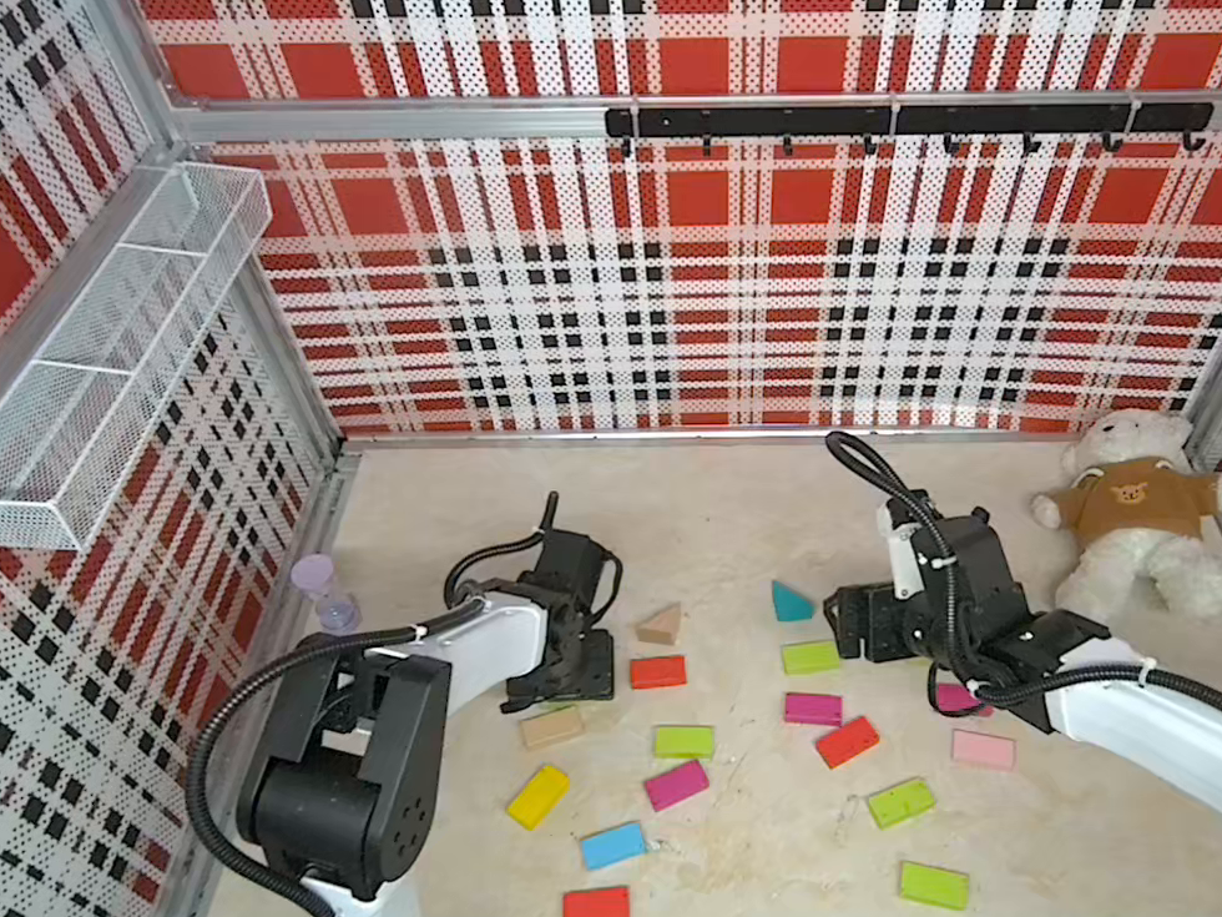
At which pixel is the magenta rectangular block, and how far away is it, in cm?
(667, 790), 91.9 cm
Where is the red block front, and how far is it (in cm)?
(594, 908), 84.8 cm
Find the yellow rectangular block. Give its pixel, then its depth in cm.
(548, 787), 91.6 cm
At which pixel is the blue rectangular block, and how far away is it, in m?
(622, 842), 0.884 m
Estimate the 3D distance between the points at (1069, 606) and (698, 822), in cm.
46.9
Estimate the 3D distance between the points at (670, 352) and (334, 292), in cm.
41.3
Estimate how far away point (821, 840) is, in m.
0.893
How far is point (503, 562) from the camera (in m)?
0.810
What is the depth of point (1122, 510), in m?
1.067
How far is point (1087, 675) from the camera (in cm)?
59.3
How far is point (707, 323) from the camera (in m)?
1.161
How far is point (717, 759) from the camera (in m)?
0.942
